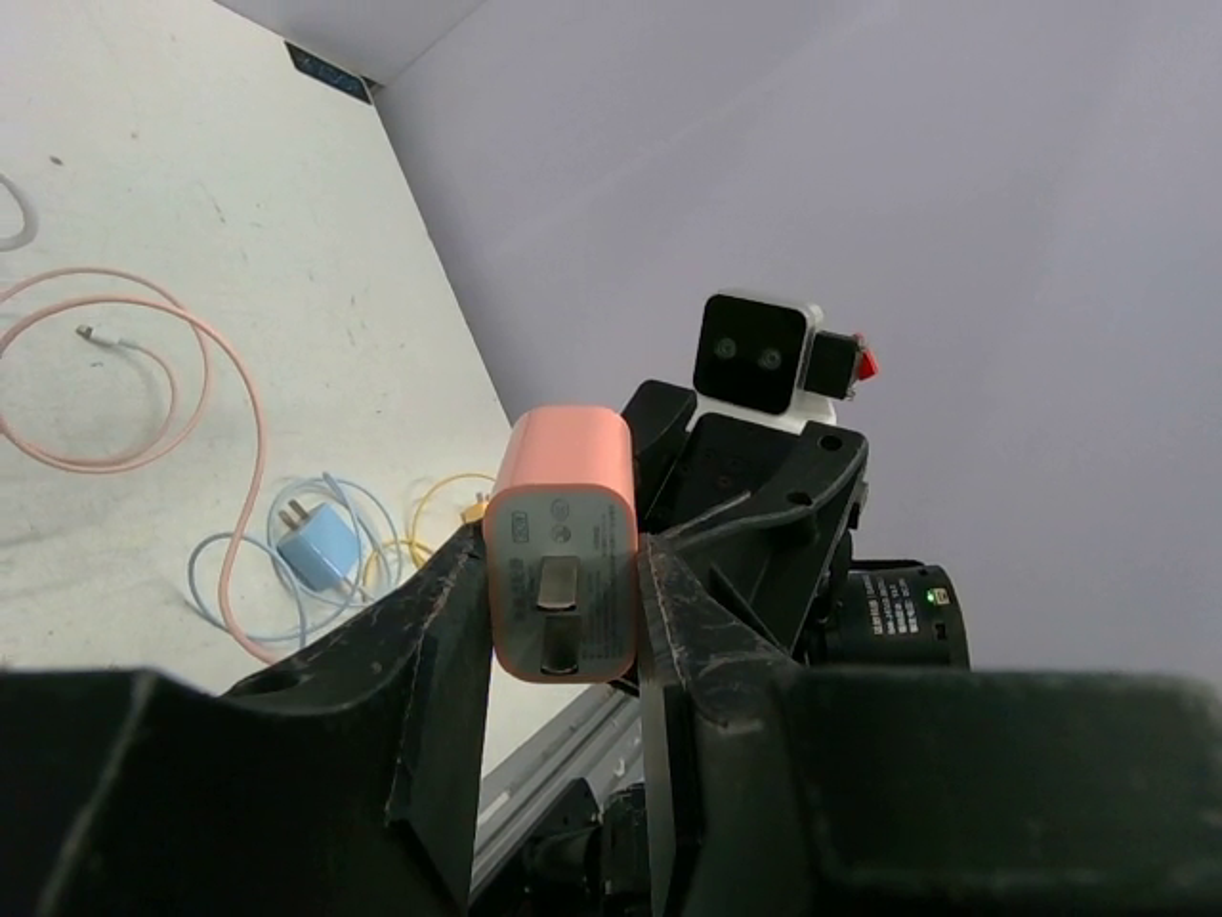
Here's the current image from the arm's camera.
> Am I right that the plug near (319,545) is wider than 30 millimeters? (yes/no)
Yes.
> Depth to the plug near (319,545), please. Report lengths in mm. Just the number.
483
